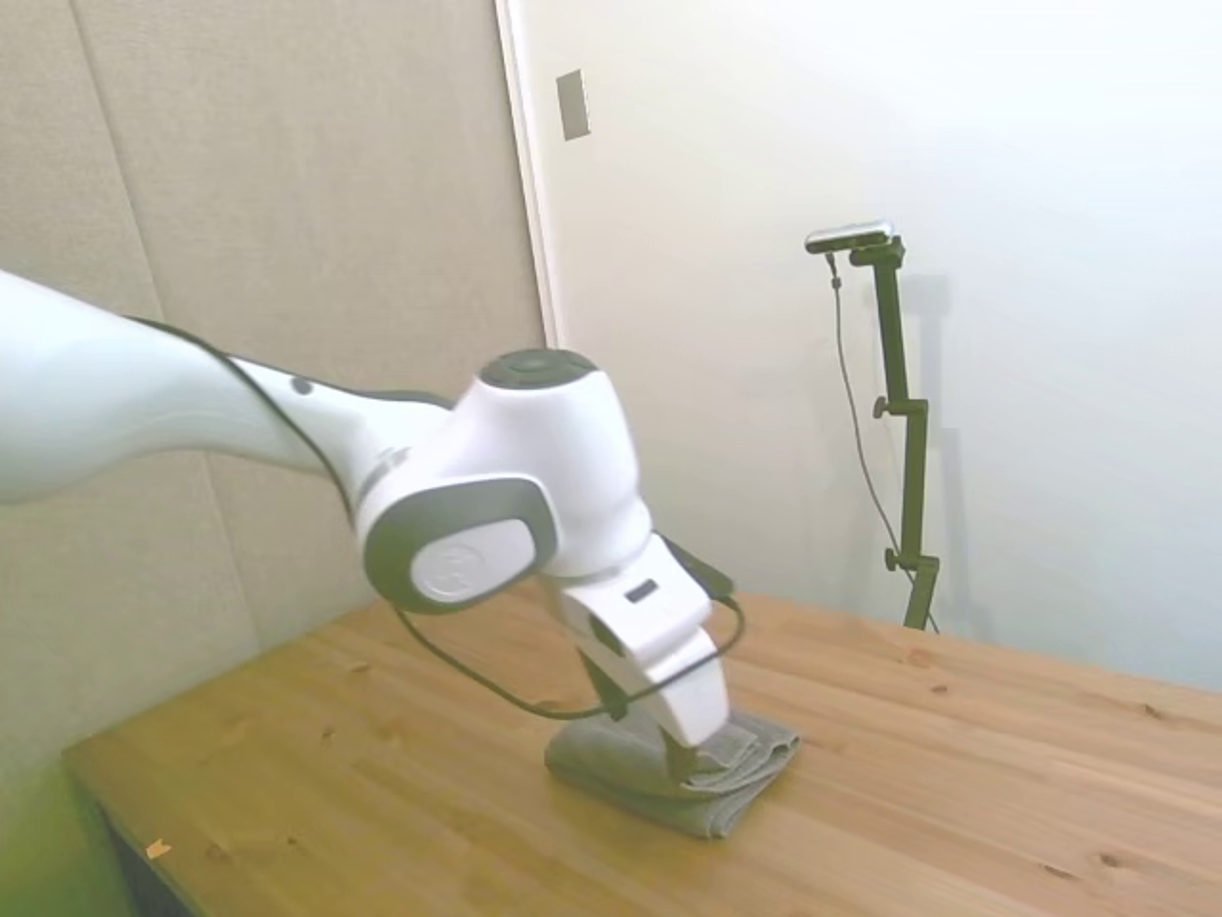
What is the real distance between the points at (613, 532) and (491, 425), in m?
0.10
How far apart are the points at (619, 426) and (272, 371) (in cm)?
22.1
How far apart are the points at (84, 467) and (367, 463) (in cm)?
15.1
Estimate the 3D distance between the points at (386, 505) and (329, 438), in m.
0.11
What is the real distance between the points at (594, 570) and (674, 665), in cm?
7.6
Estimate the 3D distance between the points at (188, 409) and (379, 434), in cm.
11.0
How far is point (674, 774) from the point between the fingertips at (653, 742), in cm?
4.9
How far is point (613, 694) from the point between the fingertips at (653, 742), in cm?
5.0
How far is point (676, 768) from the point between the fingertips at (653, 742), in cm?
6.0
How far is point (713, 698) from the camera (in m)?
0.48
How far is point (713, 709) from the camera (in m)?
0.48
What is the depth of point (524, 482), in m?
0.42
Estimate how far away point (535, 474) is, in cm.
43.0
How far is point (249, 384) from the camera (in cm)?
45.4
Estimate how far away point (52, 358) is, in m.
0.33
